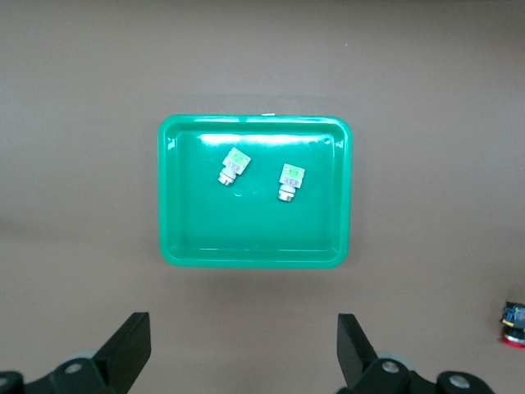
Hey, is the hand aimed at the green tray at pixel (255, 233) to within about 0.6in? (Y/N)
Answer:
N.
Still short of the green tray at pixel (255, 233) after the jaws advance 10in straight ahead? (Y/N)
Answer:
Y.
